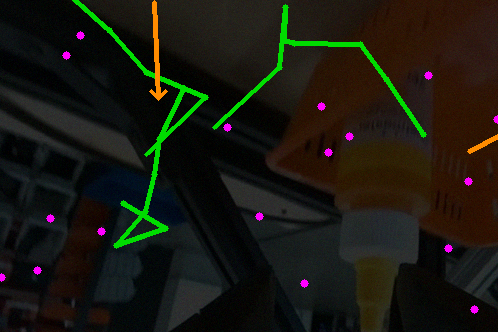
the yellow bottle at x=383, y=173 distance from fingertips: 5 cm
